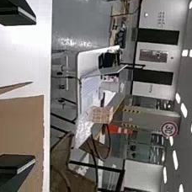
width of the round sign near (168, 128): 1.4 feet
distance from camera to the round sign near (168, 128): 16.2 feet
